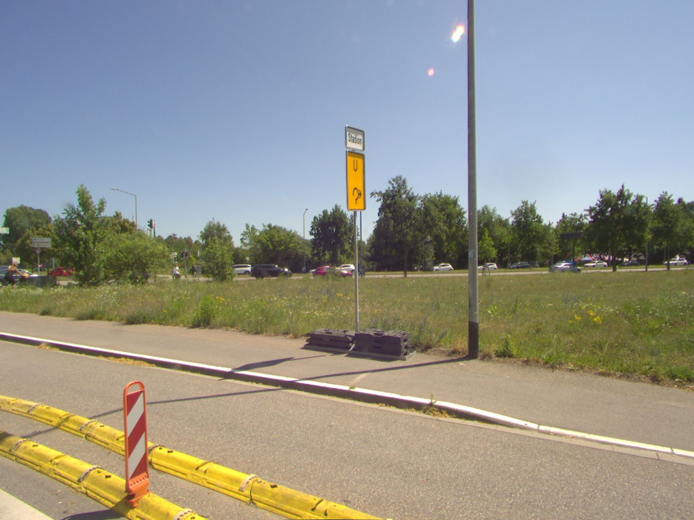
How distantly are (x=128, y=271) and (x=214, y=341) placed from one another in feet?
65.8

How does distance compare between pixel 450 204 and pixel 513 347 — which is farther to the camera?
pixel 450 204

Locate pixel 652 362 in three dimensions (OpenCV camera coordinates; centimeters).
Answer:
(418, 136, 600)

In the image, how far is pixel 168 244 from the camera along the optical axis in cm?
2816

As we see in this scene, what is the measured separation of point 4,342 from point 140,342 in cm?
337

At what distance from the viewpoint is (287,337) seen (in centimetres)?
835

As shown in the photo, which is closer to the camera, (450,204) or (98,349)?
(98,349)

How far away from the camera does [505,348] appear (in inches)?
274

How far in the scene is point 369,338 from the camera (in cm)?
671

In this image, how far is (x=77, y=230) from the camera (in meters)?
22.9

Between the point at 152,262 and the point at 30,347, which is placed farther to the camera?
the point at 152,262

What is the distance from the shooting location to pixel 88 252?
23.6m

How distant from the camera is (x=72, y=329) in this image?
31.6ft

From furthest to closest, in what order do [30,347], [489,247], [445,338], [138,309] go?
[489,247], [138,309], [30,347], [445,338]

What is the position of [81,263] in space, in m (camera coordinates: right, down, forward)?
(-15.38, 0.20, 24.03)

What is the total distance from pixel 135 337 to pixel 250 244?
6241 cm

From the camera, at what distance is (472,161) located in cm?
650

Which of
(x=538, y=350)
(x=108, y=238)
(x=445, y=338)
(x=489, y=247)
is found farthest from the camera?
(x=489, y=247)

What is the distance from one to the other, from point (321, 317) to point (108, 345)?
14.0 feet

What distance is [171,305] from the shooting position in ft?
35.0

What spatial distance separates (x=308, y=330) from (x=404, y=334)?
7.88ft

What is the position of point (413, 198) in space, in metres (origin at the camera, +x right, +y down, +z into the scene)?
(7.18, -6.49, 47.01)

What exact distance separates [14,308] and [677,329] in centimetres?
1848
